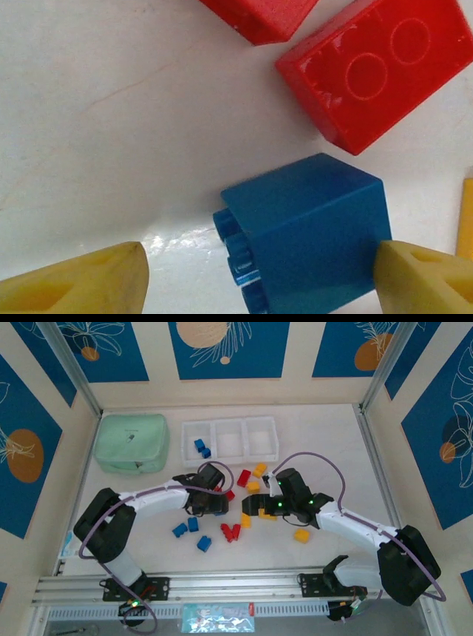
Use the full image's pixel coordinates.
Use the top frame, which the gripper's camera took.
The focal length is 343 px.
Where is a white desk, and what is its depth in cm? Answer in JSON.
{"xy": [91, 124], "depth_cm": 9.9}
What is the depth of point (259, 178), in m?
0.112
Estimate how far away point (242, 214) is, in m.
0.092
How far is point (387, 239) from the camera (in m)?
0.093
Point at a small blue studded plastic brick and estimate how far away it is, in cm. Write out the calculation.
Position in the image: (311, 250)
Edges: (231, 271), (387, 211)
Span in the image = sqrt((387 - 231)^2 + (271 - 211)^2) = 167 px
Physical span ≈ 4.4 cm
Distance = focal length * physical span / span in the image = 343 * 4.4 / 167 = 9.0 cm
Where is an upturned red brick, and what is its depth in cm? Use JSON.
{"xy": [381, 54], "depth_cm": 9.1}
